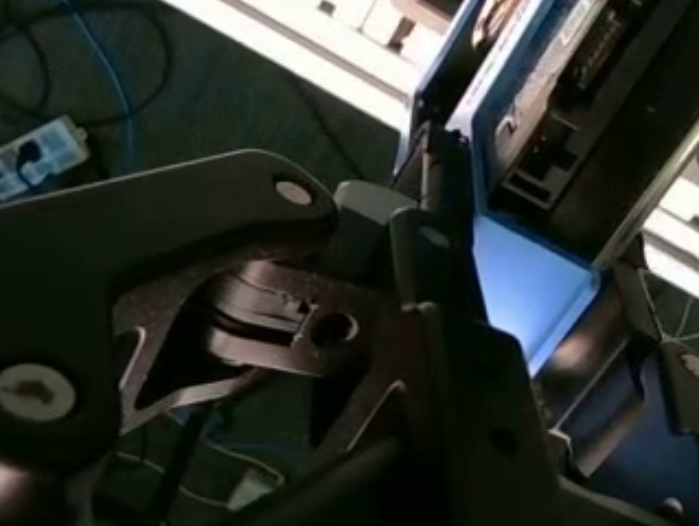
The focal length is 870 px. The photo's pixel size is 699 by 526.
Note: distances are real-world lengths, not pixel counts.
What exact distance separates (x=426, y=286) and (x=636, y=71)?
0.173ft

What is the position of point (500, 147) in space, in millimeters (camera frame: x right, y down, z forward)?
(25, -19, 142)

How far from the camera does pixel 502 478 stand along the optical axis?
0.078 metres

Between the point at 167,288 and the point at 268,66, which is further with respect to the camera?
the point at 268,66

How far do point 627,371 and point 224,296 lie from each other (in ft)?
0.196

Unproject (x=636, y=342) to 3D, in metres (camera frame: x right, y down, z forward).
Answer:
(0.043, 0.012, 0.125)

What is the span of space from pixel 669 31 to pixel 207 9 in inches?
14.41

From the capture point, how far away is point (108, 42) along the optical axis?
1303 millimetres

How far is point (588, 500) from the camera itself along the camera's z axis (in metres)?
0.090

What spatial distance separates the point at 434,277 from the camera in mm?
107

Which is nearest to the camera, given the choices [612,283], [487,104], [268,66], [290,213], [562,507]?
[562,507]

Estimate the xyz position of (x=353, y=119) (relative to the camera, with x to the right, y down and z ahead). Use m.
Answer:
(0.009, -0.215, 1.314)

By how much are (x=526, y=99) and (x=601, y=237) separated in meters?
0.026

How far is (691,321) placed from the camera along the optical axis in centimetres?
144.9

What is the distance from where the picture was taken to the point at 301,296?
4.31 inches

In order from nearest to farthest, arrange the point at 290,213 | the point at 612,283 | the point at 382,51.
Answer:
the point at 290,213
the point at 612,283
the point at 382,51

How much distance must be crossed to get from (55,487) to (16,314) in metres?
0.017

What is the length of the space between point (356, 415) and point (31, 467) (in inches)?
1.61

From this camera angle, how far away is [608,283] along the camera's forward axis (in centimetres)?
13.5

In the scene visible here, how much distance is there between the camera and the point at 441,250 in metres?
0.113

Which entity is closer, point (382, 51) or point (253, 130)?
point (382, 51)

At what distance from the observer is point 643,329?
0.413 ft

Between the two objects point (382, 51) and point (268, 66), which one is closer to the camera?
point (382, 51)
